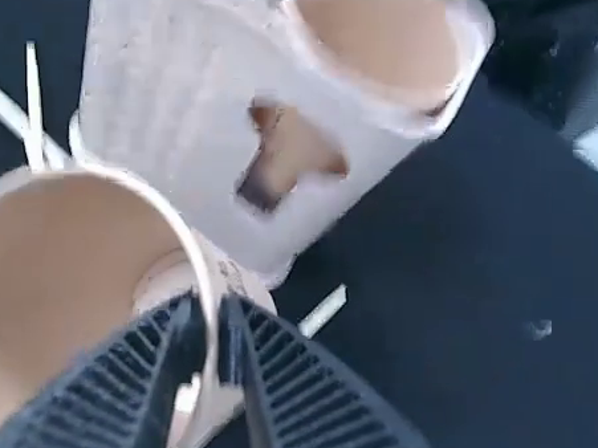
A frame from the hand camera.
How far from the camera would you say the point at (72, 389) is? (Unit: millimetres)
Approximately 96 mm.

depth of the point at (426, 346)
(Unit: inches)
I'd estimate 13.9 in.

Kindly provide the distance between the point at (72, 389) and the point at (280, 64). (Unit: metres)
That's roughly 0.140 m.

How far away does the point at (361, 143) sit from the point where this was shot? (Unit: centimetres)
I'd say 21.8 cm.

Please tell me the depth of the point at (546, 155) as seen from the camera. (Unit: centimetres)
That's 46.0 cm.

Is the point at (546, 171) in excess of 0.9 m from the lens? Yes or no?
no

